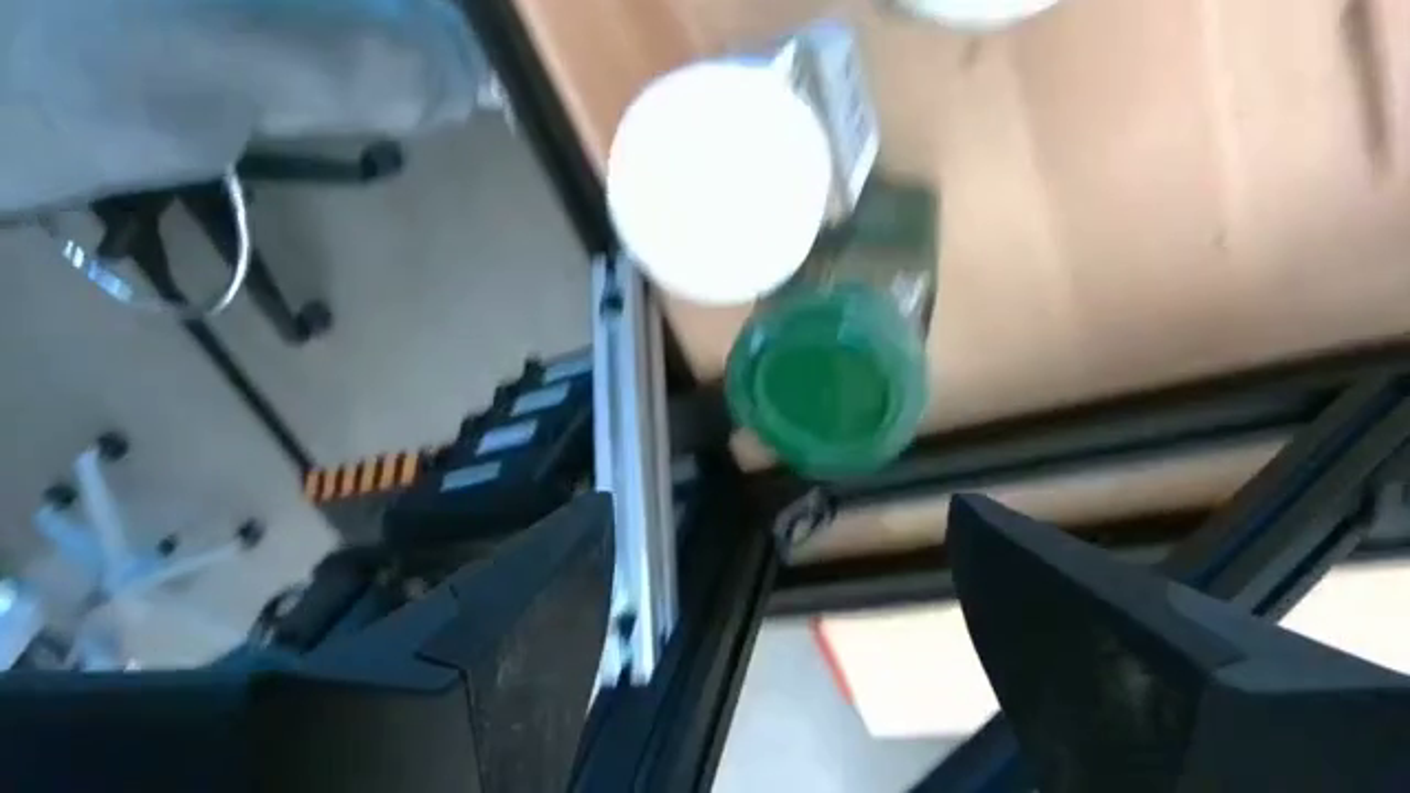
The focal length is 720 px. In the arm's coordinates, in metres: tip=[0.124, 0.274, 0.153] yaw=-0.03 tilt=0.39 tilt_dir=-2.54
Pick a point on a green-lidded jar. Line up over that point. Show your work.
Green-lidded jar: pixel (825, 373)
Where the gripper would land: (850, 346)
Error right in the image ≈ -0.005 m
Error up in the image ≈ -0.007 m
Image right, in the arm's axes = (cos(yaw), sin(yaw)) = (cos(-0.03), sin(-0.03)) = (1.000, -0.030)
Image up, in the arm's axes = (-sin(yaw), cos(yaw)) = (0.030, 1.000)
Move = error right × image right + error up × image up = -0.005 × (1.000, -0.030) + (-0.007) × (0.030, 1.000) = (-0.005, -0.007) m
Goal = tip + move = (0.124, 0.274) + (-0.005, -0.007) = (0.119, 0.267) m
Distance to move = √((-0.005)² + (-0.007)²) = 0.009 m
Lined up to begin with (within 0.02 m)? 0.009 < 0.02, so yes
